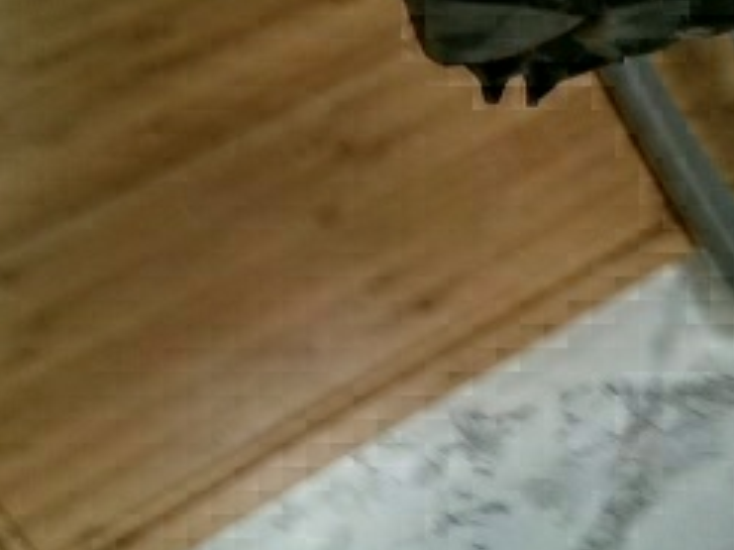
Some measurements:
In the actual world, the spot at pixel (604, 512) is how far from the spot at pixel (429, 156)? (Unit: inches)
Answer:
I get 6.3 inches.
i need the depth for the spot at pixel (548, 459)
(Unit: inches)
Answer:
Somewhere near 14.8 inches.
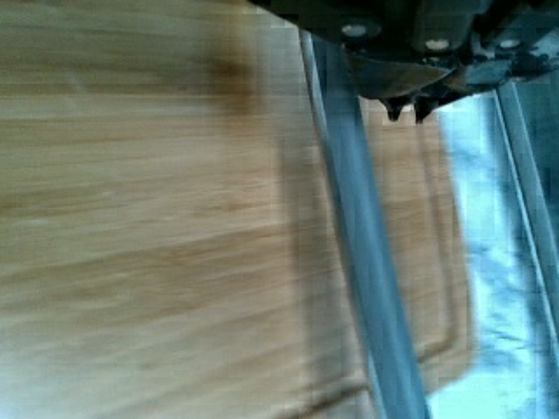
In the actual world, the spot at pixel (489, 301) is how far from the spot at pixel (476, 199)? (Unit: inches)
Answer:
I get 2.2 inches.
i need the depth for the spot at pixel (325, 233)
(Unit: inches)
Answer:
Somewhere near 8.3 inches.
